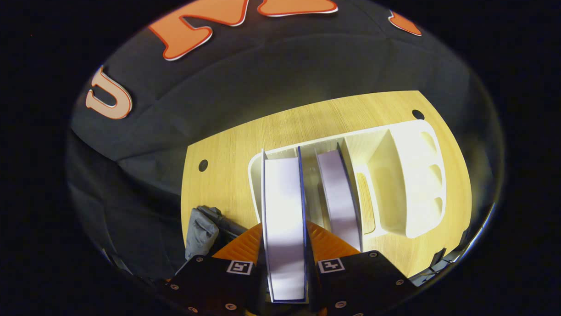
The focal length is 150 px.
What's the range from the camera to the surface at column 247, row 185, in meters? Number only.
0.427

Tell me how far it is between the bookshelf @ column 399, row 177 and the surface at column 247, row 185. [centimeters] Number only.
39.0

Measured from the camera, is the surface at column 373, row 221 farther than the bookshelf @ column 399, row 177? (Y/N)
Y

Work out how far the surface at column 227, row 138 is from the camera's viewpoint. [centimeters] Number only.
54.1

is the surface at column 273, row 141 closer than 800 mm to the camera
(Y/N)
Y

